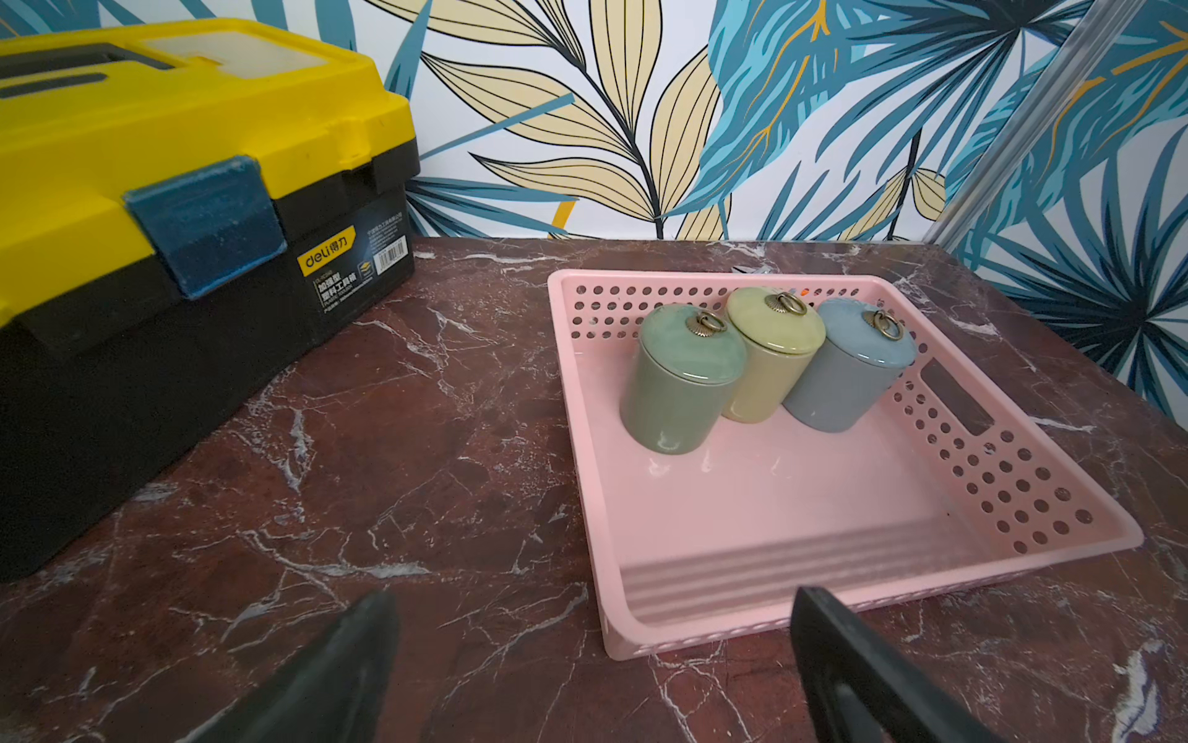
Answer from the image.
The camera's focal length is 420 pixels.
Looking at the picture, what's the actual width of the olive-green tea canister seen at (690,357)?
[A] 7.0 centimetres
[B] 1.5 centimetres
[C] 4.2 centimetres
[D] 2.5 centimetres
[A] 7.0 centimetres
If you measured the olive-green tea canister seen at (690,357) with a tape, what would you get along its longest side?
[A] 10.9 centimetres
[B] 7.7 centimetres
[A] 10.9 centimetres
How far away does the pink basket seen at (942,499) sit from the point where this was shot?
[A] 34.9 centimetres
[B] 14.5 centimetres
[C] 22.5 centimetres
[A] 34.9 centimetres
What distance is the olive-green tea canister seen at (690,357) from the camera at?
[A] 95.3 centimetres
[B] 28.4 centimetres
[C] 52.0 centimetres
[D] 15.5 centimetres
[B] 28.4 centimetres
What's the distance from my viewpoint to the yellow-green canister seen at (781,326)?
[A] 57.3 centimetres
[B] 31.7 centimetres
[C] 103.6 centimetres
[B] 31.7 centimetres
